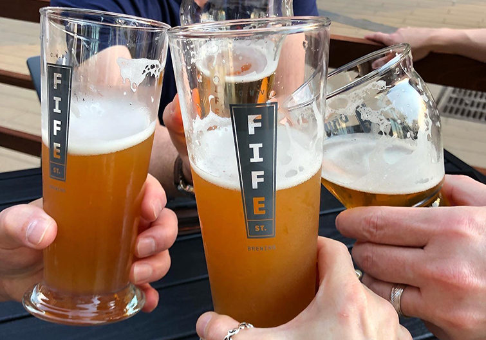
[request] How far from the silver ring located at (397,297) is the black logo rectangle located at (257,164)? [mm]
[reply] Roughly 159 millimetres.
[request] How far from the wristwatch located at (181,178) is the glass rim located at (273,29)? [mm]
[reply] Roughly 394 millimetres.
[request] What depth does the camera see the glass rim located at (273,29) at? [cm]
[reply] Roughly 34.7 centimetres.
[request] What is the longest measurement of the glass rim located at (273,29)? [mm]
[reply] Roughly 80 millimetres.
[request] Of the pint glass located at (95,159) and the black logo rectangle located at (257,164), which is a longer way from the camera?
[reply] The pint glass.
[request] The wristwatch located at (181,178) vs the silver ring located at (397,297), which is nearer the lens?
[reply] The silver ring.
